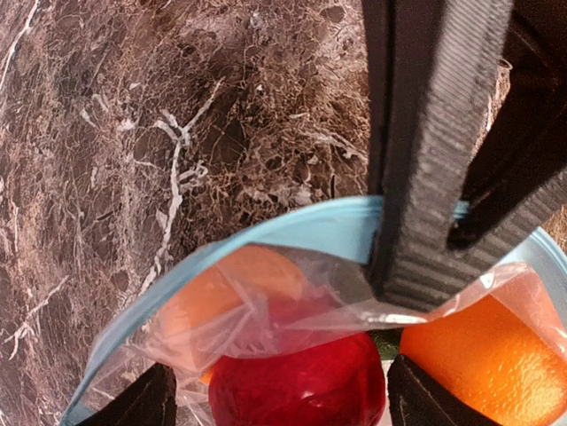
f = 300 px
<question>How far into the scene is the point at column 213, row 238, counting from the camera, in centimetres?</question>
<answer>19.6 centimeters</answer>
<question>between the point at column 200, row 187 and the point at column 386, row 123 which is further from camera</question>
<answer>the point at column 200, row 187</answer>
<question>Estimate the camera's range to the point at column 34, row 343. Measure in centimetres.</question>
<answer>21.6 centimeters</answer>
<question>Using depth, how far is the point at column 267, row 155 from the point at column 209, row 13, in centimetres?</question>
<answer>12.1 centimeters</answer>
